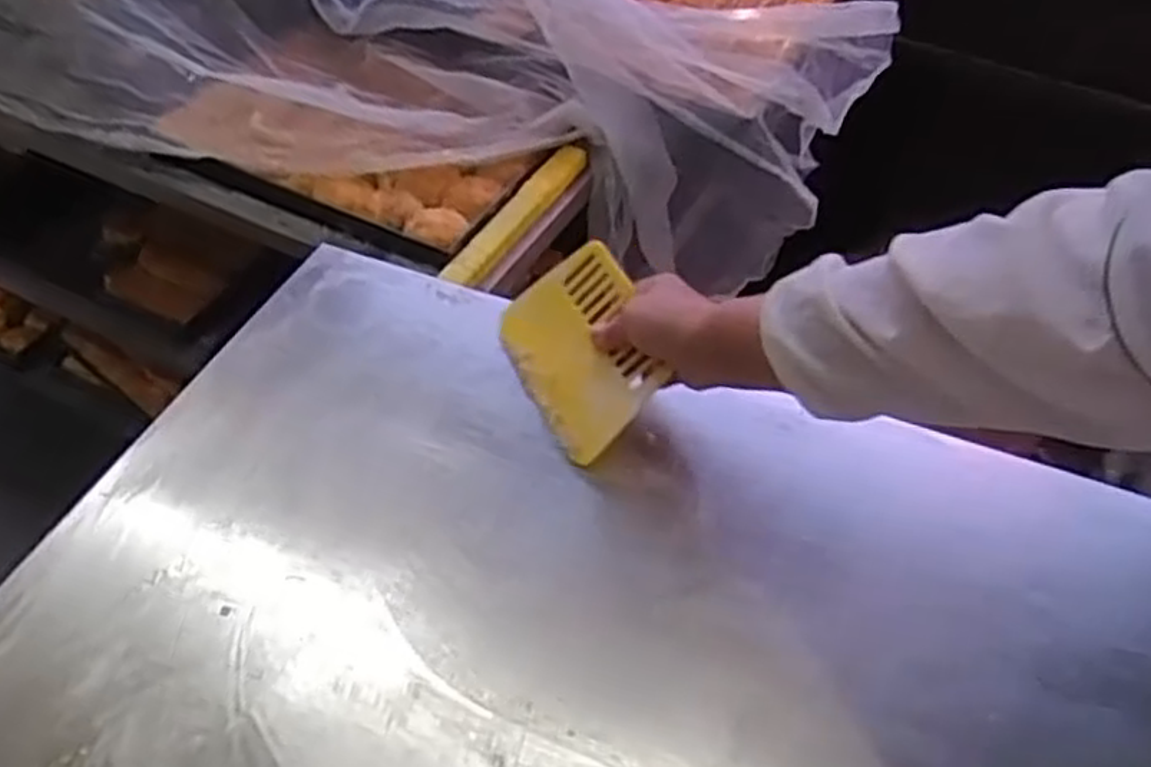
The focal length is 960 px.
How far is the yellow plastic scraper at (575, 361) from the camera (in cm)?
75.0
